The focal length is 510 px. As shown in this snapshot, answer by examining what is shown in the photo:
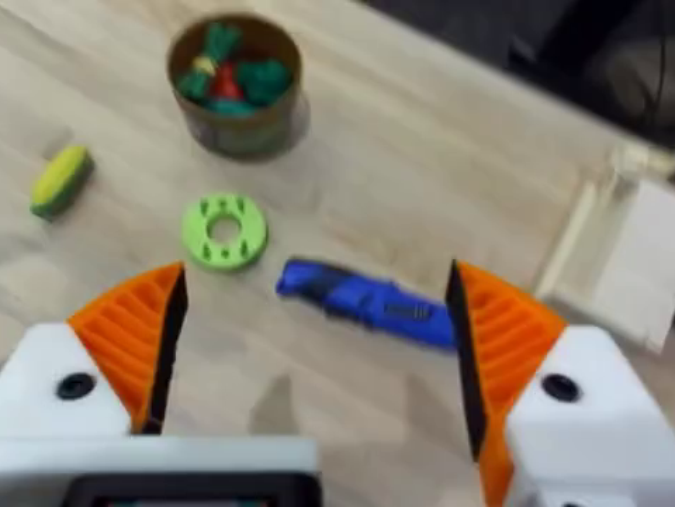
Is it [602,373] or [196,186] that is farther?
[196,186]

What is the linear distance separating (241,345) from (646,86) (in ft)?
5.64

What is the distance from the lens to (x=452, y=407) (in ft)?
1.71

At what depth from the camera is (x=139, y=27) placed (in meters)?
0.63

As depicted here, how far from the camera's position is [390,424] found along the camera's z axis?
510 mm

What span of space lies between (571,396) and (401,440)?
40.6 cm

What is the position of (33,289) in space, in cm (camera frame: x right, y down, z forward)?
(-31.3, 3.7, 51.1)

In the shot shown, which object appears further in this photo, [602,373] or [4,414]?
[602,373]

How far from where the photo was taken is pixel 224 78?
53.5 cm

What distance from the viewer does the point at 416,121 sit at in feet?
2.07

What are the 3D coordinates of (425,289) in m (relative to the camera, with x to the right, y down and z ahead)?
(0.093, 0.038, 0.560)

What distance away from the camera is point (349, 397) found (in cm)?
51.4

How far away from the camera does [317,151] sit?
602 millimetres

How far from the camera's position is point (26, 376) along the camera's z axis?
4.92 inches

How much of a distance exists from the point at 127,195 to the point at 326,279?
0.24 m

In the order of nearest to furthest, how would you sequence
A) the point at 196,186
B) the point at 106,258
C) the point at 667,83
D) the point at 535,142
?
the point at 106,258 → the point at 196,186 → the point at 535,142 → the point at 667,83

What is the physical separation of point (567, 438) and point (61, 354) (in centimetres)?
12.6

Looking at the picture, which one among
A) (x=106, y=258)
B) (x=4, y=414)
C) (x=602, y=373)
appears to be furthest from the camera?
(x=106, y=258)

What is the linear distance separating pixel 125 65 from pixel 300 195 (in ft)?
0.90

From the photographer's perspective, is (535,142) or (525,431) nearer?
(525,431)

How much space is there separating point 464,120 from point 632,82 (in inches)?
55.30

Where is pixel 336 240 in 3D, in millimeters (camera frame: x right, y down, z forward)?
(-1, -15, 567)

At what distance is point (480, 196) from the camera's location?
1.988 feet
